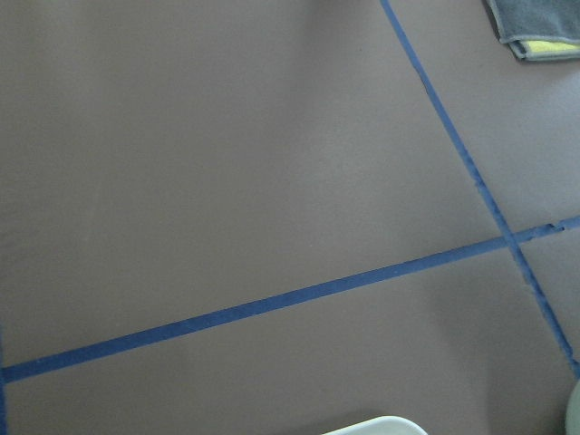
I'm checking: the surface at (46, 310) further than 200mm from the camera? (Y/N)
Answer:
Y
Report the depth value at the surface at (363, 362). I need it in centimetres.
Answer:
30.4cm
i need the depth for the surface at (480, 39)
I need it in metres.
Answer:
0.459m
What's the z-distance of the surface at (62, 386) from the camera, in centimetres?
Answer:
26.8cm
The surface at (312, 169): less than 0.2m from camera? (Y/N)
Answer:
N
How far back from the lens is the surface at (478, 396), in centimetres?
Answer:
30.7cm
